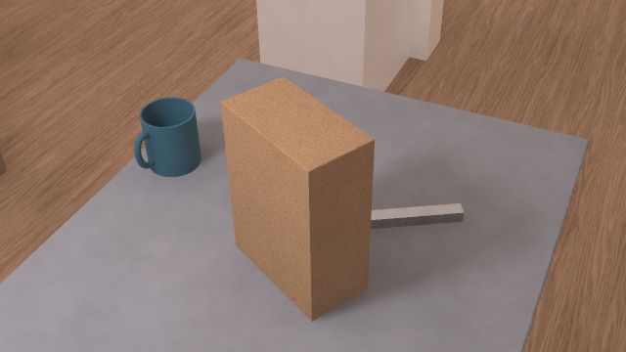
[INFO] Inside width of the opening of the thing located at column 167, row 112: 75 millimetres
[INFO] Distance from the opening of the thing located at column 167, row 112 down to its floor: 85 millimetres
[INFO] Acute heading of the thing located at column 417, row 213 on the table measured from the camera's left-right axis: 6 deg
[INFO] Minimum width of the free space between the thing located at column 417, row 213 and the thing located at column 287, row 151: 75 millimetres
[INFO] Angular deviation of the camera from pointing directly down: 51 deg
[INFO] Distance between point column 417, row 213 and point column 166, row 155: 373 millimetres
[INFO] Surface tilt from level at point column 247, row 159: 90 deg
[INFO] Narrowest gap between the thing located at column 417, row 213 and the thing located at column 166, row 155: 281 millimetres
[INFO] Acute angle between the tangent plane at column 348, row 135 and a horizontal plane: 0 deg
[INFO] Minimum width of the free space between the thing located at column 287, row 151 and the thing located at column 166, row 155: 176 millimetres
